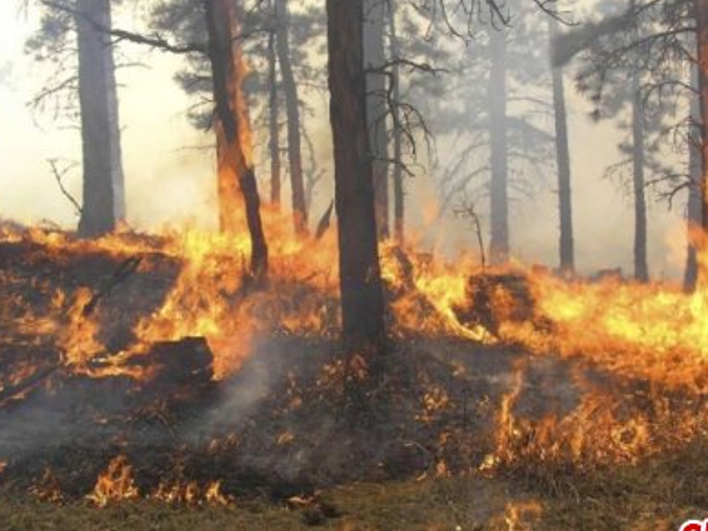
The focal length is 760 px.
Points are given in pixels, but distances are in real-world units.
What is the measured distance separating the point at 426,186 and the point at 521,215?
5.28 meters

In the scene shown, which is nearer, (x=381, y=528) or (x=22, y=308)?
(x=381, y=528)

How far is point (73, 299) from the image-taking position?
11279mm

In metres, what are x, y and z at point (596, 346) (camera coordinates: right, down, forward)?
(3.45, 1.15, 10.67)

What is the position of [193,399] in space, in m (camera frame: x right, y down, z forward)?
(-1.85, 1.55, 8.99)

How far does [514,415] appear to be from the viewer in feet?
28.8

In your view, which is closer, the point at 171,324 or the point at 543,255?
the point at 171,324

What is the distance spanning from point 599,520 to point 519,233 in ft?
117

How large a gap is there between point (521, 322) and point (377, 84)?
7.41 m

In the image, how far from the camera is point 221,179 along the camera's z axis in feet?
44.8

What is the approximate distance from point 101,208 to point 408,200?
23143 mm

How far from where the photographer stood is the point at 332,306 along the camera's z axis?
1146 centimetres

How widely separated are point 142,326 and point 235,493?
3.70 metres

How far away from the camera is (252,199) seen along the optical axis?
1169 centimetres

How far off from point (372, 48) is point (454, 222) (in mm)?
21174

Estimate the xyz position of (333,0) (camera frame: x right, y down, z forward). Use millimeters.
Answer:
(-245, -3291, 9411)

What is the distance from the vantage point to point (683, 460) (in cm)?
779

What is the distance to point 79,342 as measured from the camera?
32.6ft

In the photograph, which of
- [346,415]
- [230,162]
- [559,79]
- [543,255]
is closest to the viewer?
[346,415]

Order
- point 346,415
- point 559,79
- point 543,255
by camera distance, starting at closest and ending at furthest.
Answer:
point 346,415 < point 559,79 < point 543,255

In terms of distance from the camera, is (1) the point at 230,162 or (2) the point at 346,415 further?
(1) the point at 230,162

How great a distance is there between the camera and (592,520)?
6688 mm

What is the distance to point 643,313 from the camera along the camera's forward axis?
11.9m
